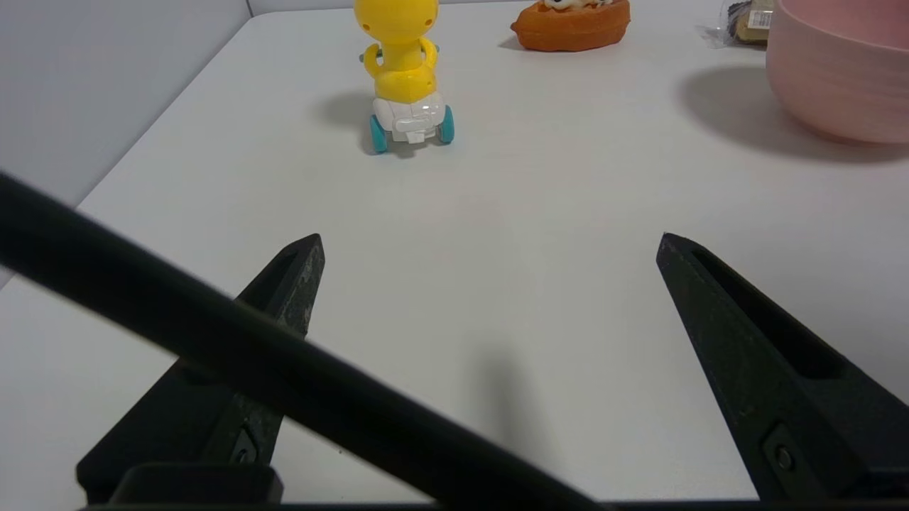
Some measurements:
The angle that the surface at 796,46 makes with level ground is 79 degrees.
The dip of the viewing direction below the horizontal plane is 45 degrees.
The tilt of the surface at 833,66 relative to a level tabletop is 81 degrees.
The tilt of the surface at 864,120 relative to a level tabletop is 67 degrees.
